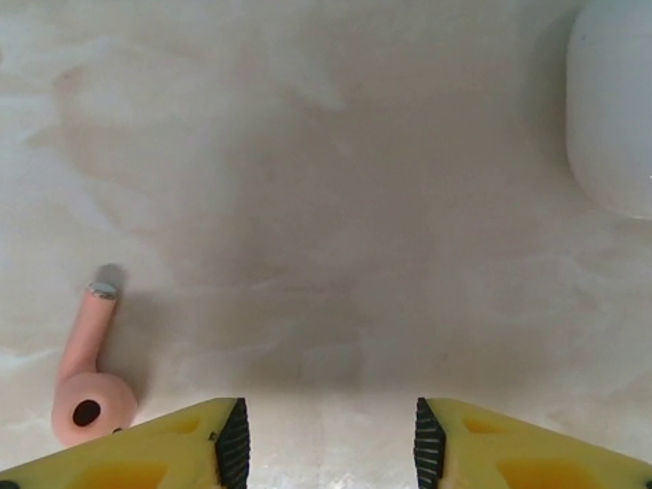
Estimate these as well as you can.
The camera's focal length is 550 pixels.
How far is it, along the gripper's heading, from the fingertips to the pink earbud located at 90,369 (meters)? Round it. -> 0.02 m.
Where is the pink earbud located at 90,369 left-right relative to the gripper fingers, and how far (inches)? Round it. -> Left 2 in.
